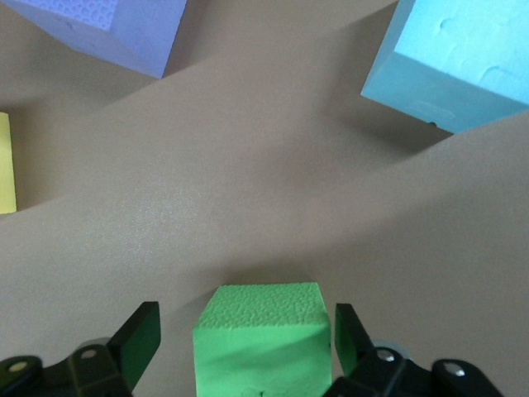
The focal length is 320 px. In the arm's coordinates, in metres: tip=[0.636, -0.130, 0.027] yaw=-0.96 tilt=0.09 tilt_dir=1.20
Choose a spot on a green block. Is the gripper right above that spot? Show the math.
Green block: at (263, 340)
Spot straight below the gripper: (247, 323)
Error right in the image: about 0.010 m
Error up in the image: about 0.003 m
Image right, in the arm's axes = (cos(yaw), sin(yaw)) = (cos(-0.96), sin(-0.96)) = (0.574, -0.819)
Image up, in the arm's axes = (-sin(yaw), cos(yaw)) = (0.819, 0.574)
Move = error right * image right + error up * image up = 0.010 * (0.574, -0.819) + 0.003 * (0.819, 0.574) = (0.008, -0.006) m
New position = tip + move = (0.636, -0.130) + (0.008, -0.006) = (0.644, -0.136) m
Length of the move = sqrt(0.008^2 + (-0.006)^2) = 0.010 m
Lined up (within 0.02 m)? 0.010 < 0.02, so yes
